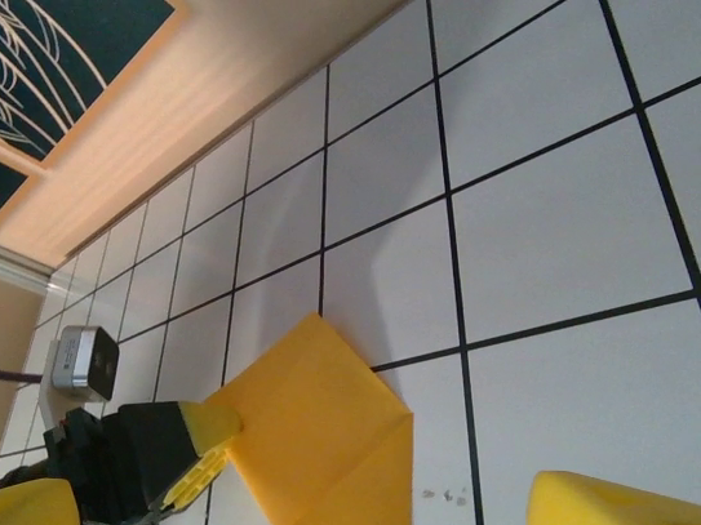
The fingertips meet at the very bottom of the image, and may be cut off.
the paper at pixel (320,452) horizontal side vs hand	right
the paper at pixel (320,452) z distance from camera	28.7 cm
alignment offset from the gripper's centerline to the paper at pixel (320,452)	right by 1.6 cm, then down by 12.5 cm
